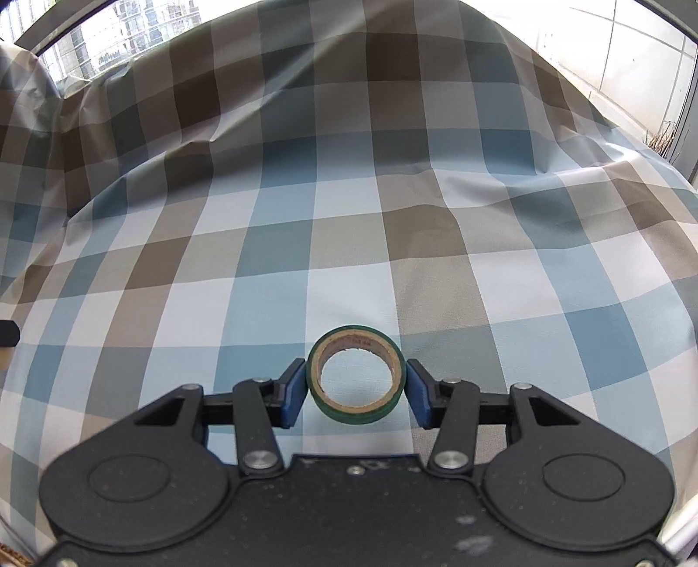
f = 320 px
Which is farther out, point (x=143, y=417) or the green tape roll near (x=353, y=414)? The green tape roll near (x=353, y=414) is more distant.
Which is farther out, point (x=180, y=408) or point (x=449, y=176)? Point (x=449, y=176) is more distant.
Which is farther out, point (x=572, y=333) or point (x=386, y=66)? Point (x=386, y=66) is more distant.
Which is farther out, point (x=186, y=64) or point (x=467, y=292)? Point (x=186, y=64) is more distant.
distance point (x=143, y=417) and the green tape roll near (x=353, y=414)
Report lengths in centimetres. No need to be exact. My estimate is 8 centimeters.
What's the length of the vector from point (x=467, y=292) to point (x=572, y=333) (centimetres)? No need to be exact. Looks like 9 centimeters.
